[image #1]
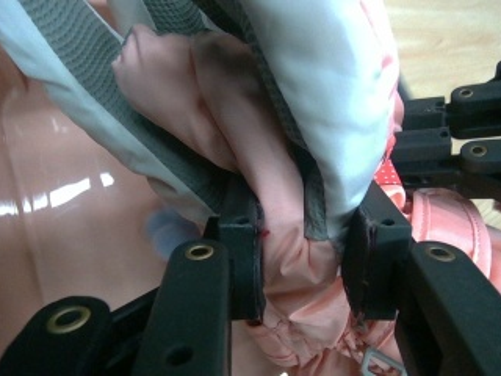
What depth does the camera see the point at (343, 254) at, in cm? 8.8 cm, roughly.
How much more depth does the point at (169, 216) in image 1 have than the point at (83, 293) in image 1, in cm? That's about 2.8 cm.
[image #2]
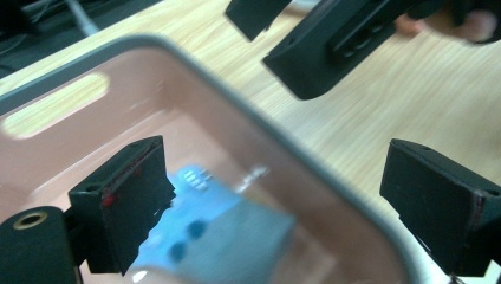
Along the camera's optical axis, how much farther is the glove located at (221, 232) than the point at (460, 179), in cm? Around 11.6 cm, I think.
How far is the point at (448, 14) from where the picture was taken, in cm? About 12.5 cm.
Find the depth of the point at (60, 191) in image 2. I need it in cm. 23.3 cm.
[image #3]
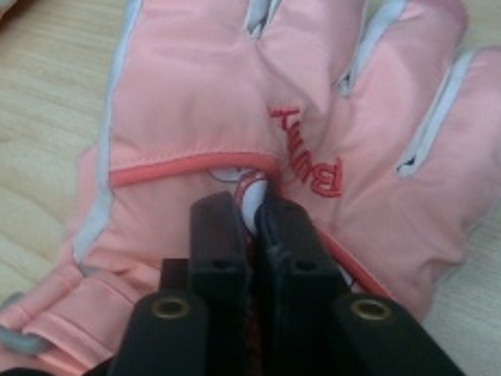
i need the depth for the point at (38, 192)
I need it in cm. The point at (38, 192) sits about 14.3 cm away.
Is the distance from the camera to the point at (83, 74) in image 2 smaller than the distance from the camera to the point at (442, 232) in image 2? no
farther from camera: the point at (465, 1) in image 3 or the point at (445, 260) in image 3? Farther: the point at (465, 1) in image 3
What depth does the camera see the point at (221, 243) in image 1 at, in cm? That's 7.5 cm.
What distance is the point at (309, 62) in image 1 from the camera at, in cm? 6.0 cm, roughly.
